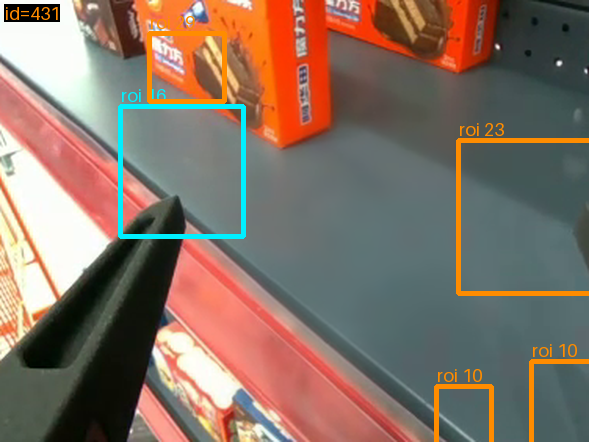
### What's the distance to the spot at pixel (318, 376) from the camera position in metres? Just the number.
0.200

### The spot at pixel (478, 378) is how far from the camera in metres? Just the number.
0.185

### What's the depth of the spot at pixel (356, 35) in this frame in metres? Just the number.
0.451

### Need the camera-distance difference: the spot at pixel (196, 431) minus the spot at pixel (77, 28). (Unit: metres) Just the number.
0.100

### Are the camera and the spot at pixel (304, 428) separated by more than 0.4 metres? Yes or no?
No

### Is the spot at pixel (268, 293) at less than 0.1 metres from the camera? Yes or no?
No

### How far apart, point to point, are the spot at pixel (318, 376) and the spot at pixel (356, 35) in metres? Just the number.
0.339

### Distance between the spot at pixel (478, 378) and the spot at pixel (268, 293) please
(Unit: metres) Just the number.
0.093

